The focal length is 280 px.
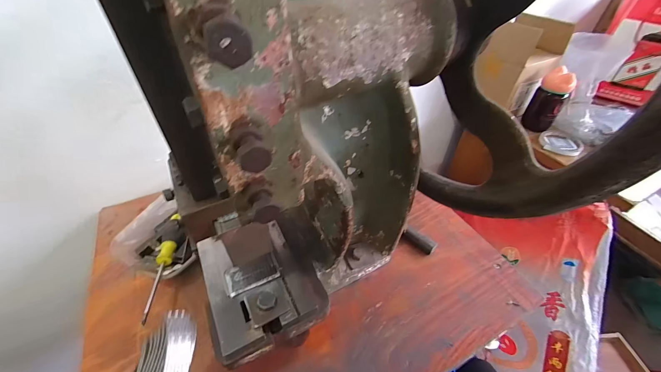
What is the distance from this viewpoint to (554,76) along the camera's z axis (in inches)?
26.27

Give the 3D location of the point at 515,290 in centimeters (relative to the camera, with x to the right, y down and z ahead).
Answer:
(28.2, 16.0, 42.6)

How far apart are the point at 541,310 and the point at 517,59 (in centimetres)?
57.1

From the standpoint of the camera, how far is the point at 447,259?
1.515 feet

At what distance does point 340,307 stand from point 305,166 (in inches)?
10.27

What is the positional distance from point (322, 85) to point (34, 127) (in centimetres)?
56.8

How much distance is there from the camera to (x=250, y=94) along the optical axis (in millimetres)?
148

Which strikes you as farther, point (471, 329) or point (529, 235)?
point (529, 235)

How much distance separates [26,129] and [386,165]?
1.984 ft

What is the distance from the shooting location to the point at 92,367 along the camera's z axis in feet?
1.138

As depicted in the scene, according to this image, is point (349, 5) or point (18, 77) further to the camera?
point (18, 77)

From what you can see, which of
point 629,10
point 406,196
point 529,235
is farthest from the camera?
point 629,10

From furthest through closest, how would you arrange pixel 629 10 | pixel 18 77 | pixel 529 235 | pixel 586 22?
pixel 586 22 > pixel 629 10 > pixel 529 235 > pixel 18 77

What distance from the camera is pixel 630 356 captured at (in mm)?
839

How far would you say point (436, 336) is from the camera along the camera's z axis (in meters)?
0.378

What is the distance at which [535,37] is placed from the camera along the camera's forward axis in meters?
0.589

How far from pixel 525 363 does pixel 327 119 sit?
785mm

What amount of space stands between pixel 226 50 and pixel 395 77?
0.180 metres

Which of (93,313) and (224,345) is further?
(93,313)

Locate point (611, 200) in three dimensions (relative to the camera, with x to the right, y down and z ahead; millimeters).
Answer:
(588, 31, 586)

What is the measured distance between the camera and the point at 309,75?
0.680 feet

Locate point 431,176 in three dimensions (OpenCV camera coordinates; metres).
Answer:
(0.142, -0.013, 0.393)

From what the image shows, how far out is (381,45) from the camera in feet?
0.736
